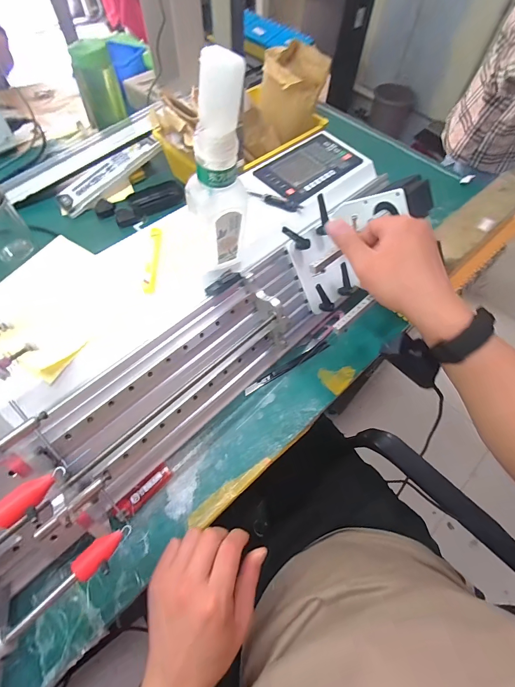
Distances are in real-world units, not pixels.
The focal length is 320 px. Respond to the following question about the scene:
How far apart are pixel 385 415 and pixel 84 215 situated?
3.505 ft

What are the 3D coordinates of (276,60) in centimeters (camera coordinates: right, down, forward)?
(3.5, -52.4, 60.2)

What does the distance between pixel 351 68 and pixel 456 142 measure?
3.311 ft

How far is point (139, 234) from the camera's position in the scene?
1.403ft

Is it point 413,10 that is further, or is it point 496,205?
point 413,10

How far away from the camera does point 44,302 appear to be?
37.7 cm

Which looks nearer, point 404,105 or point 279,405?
point 279,405

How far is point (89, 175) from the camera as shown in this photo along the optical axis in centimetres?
66.1

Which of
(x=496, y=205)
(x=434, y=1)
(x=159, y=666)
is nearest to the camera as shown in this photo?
(x=159, y=666)

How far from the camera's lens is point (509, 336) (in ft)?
4.598

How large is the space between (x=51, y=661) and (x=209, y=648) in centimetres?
18.3

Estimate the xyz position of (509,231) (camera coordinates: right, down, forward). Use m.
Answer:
(0.438, -0.195, 0.564)

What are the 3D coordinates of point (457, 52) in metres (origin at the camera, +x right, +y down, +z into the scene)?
(1.002, -1.461, 1.627)

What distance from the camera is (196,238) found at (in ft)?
1.442

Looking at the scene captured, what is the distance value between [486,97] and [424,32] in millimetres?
1147

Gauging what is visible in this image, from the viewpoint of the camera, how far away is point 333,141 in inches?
21.70

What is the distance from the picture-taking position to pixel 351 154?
538 mm

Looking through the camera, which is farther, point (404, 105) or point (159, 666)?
point (404, 105)

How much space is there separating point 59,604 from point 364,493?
0.430m

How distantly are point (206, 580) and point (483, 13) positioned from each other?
2318 mm

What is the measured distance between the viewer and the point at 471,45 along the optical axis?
1567mm

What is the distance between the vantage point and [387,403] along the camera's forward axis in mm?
1136

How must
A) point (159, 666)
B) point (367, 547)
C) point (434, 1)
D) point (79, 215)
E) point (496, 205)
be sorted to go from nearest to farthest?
point (159, 666) → point (367, 547) → point (496, 205) → point (79, 215) → point (434, 1)
